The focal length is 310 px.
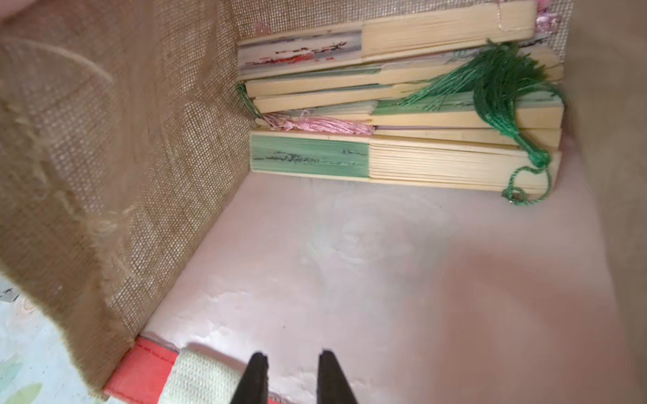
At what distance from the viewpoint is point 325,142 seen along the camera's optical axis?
0.736 ft

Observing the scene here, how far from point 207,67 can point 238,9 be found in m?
0.057

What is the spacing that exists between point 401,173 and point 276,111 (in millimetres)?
105

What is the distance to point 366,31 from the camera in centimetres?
21.1

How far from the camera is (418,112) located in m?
0.203

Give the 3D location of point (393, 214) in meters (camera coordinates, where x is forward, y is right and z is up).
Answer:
(0.212, 0.045, -0.007)

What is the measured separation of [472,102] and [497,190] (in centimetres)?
5.1

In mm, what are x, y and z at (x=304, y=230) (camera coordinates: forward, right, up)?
(217, -15, -18)

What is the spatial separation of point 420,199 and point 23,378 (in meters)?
0.397

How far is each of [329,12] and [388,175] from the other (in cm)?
11.7

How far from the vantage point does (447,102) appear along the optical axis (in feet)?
0.653

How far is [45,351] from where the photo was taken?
286mm

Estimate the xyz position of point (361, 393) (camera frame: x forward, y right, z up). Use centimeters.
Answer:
(18.2, 2.0, -9.9)

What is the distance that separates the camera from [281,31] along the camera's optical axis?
0.236 m

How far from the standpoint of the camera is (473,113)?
193 mm

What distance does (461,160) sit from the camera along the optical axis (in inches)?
7.92

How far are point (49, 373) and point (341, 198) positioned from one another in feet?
1.033

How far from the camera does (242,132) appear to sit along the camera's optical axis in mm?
238
